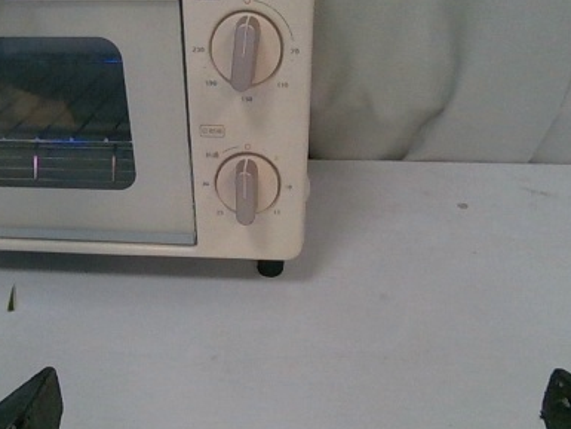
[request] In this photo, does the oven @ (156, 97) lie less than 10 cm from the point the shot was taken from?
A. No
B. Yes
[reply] A
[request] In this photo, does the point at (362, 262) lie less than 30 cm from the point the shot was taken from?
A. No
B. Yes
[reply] A
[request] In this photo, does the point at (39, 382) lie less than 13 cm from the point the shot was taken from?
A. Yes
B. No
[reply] A
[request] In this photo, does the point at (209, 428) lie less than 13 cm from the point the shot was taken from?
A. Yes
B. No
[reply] B
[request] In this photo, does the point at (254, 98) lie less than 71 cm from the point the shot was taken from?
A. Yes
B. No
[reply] A
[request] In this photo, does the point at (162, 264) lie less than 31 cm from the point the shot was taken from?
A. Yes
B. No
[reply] B
